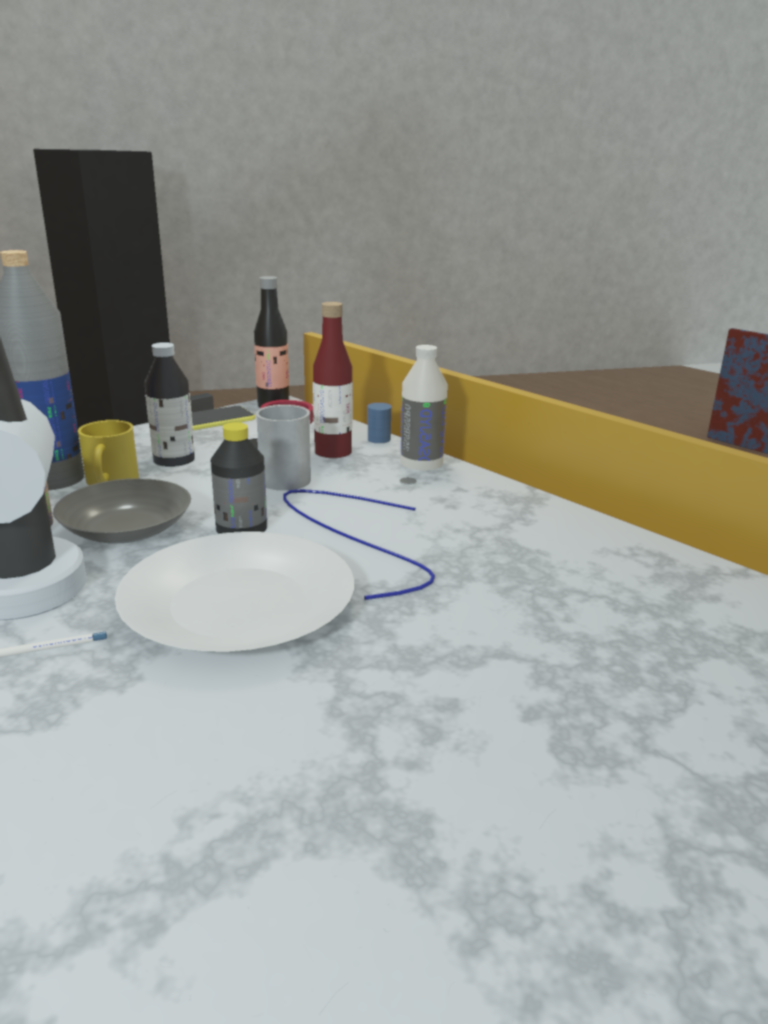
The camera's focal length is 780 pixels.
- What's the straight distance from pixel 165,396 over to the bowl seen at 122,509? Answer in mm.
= 198
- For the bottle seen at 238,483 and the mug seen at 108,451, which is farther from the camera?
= mug
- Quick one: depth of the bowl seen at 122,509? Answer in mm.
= 1021
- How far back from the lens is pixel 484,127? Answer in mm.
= 4247
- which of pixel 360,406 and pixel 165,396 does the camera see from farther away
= pixel 360,406
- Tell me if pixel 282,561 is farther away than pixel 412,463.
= No
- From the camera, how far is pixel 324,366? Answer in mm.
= 1164
